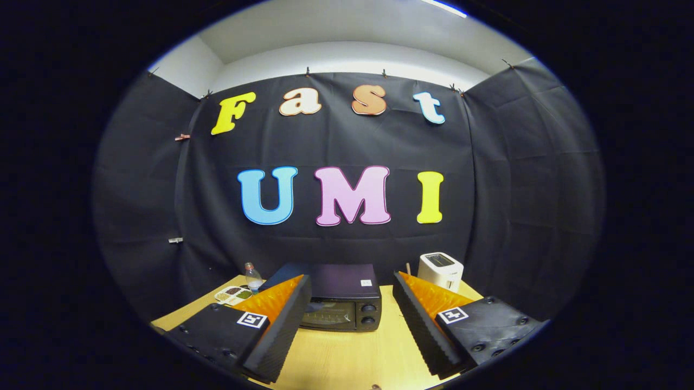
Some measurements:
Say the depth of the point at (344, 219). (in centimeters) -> 78.6
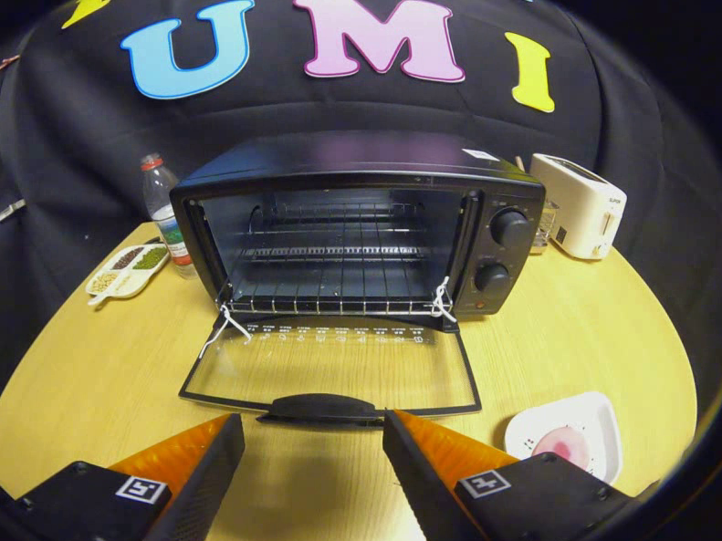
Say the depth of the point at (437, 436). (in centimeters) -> 11.1
